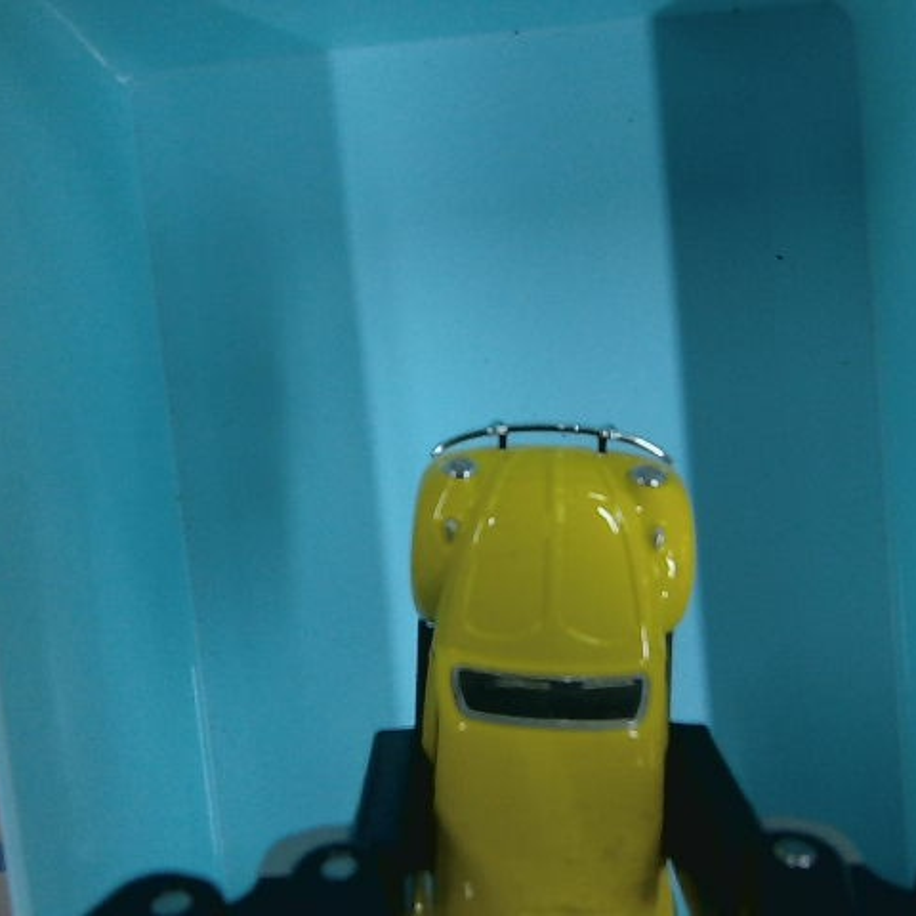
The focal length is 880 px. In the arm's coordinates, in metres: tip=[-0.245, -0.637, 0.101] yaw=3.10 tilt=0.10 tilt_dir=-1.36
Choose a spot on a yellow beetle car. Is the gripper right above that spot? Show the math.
Yellow beetle car: at (552, 548)
Spot straight below the gripper: (540, 783)
Error right in the image ≈ 0.001 m
Error up in the image ≈ 0.045 m
Image right, in the arm's axes = (cos(yaw), sin(yaw)) = (cos(3.10), sin(3.10)) = (-0.999, 0.042)
Image up, in the arm's axes = (-sin(yaw), cos(yaw)) = (-0.042, -0.999)
Move = error right × image right + error up × image up = 0.001 × (-0.999, 0.042) + 0.045 × (-0.042, -0.999) = (-0.003, -0.045) m
New position = tip + move = (-0.245, -0.637) + (-0.003, -0.045) = (-0.248, -0.682) m
Distance to move = √((-0.003)² + (-0.045)²) = 0.045 m
Lined up (within 0.02 m)? 0.045 ≥ 0.02, so no
